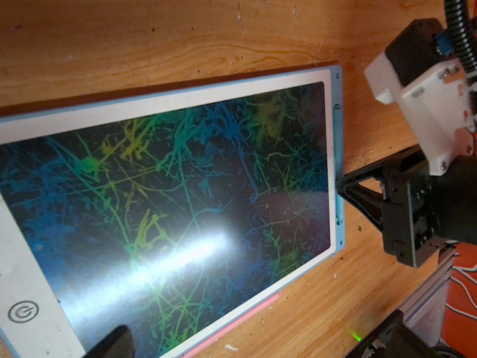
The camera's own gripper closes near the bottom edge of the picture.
> Measure the sideways offset of the pink strip at (270, 301) from the jaws. (Unit: cm)
Right: 1.1 centimeters.
